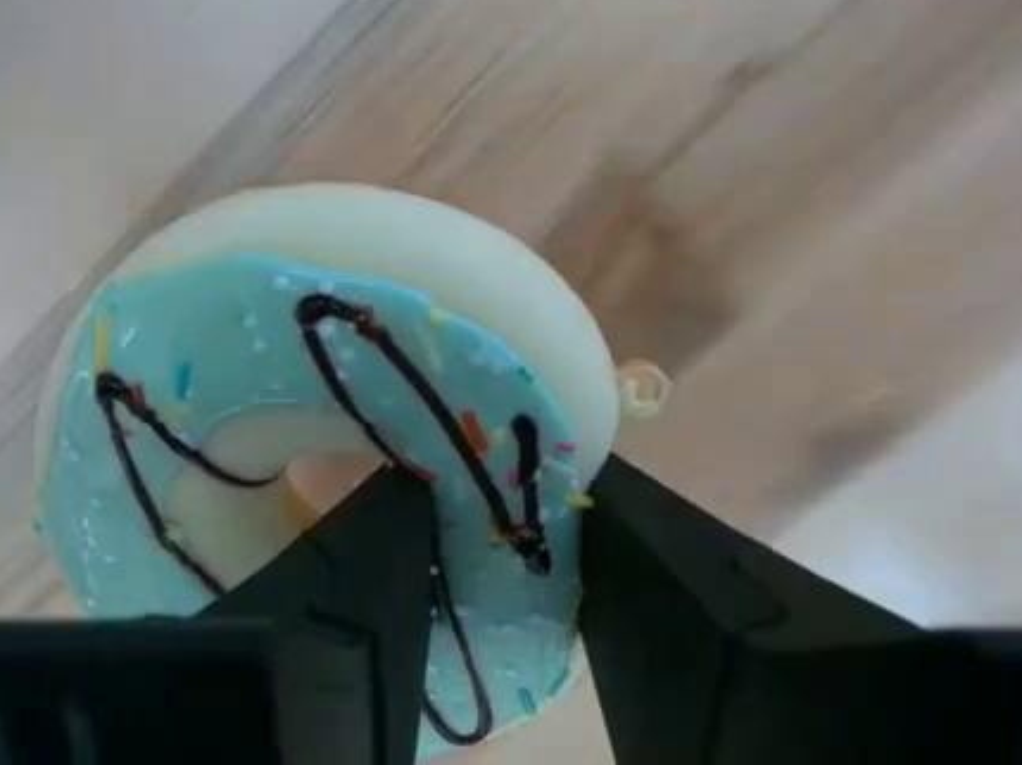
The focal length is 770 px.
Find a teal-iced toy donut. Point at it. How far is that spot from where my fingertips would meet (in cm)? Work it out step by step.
Where the fingertips would meet: at (507, 479), depth ≈ 11.0 cm
Teal-iced toy donut: at (331, 321), depth ≈ 8.8 cm
Forward = object depth - fingertip depth = 8.8 - 11.0 = -2.2 cm
Right of the fingertips ≈ -2.2 cm
Down from the fingertips ≈ -2.2 cm
Total distance = sqrt(forward^2 + right^2 + down^2) = sqrt((-2.2)^2 + (-2.2)^2 + (-2.2)^2) = 3.8 cm
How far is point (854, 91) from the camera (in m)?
0.126
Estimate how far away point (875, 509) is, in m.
0.154
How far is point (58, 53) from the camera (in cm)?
12.0
